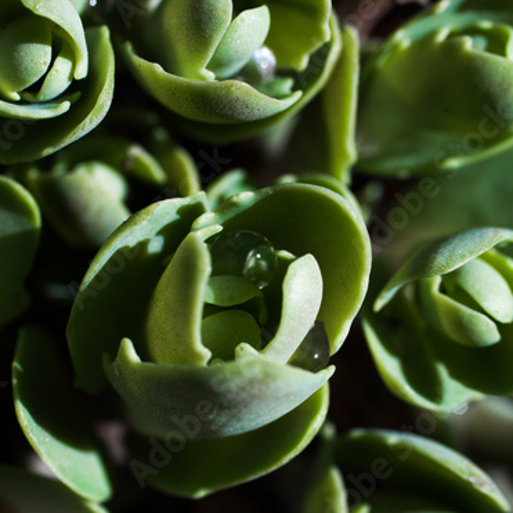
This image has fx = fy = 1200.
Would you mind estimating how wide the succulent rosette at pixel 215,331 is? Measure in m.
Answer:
0.037 metres
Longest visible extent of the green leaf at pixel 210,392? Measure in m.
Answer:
0.018 metres
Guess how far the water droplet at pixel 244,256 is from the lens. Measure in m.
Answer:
0.111 metres
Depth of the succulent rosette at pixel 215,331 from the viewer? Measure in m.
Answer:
0.109 metres
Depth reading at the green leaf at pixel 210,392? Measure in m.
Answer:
0.102 metres
